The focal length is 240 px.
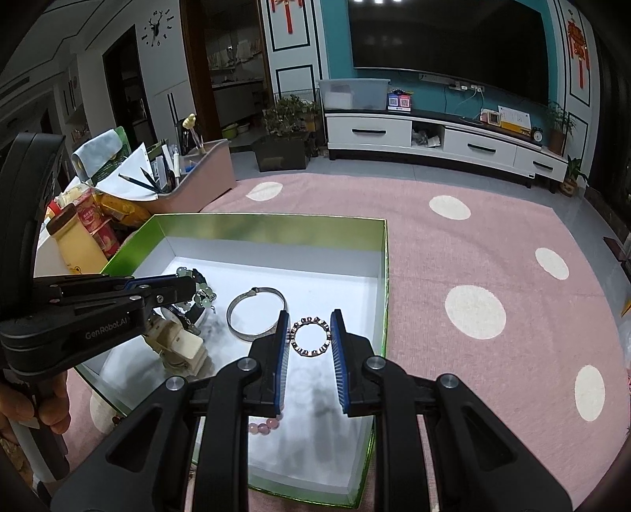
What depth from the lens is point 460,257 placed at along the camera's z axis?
0.257m

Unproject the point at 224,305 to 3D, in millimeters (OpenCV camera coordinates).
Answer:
(-91, 51, 238)

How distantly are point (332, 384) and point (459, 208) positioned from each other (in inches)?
12.99

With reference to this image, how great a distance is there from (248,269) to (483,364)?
0.863 feet

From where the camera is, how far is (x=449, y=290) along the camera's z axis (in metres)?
0.224

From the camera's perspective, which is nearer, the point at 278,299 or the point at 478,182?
the point at 278,299

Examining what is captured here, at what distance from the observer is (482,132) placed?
1206mm

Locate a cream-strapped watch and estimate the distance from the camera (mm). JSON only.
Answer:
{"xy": [178, 346], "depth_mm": 145}

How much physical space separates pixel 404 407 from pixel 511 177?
207.8cm

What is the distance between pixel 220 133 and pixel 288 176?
2.538 m

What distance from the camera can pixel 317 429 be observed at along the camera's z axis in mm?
141

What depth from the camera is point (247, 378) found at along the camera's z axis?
72 mm

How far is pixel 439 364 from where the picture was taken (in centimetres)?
16.7

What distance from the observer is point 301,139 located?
4.985 ft

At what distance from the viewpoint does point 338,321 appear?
0.110 m

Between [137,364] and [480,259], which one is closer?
[137,364]

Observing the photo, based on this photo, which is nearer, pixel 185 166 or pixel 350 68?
pixel 185 166

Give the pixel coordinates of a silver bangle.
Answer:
(256, 315)

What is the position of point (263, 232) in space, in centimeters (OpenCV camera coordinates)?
(-4.8, -2.3, 23.9)
